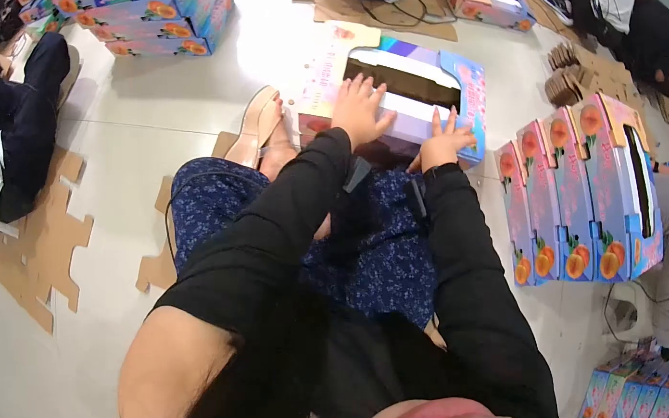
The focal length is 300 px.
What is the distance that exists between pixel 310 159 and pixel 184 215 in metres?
0.263

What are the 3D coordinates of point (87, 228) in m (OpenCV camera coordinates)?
(-0.684, 0.078, 0.605)

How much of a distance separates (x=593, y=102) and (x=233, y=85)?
911 millimetres

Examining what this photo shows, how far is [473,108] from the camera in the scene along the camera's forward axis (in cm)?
57.2

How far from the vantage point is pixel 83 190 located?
0.616m

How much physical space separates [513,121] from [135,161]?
1157mm

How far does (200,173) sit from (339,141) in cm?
26.0

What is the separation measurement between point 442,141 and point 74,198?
37.37 inches

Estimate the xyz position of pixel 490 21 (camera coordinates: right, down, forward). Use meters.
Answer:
(0.598, -0.687, 0.827)

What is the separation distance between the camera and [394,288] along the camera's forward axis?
0.496m

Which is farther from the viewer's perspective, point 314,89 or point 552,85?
point 552,85

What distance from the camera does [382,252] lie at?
0.531 m

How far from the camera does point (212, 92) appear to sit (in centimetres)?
71.2

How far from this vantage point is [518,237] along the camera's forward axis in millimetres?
694

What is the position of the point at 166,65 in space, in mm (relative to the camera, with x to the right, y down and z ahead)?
(-510, -419, 703)

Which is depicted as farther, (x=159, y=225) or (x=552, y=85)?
(x=552, y=85)

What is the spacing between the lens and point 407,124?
0.550m

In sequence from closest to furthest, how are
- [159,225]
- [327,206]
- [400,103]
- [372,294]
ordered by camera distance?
[327,206] → [372,294] → [400,103] → [159,225]

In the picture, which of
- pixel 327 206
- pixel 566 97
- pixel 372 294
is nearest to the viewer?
pixel 327 206

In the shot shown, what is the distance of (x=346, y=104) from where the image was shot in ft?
1.686

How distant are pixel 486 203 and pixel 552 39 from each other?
946 mm

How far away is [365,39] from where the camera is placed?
549 millimetres

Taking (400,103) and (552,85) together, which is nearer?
(400,103)
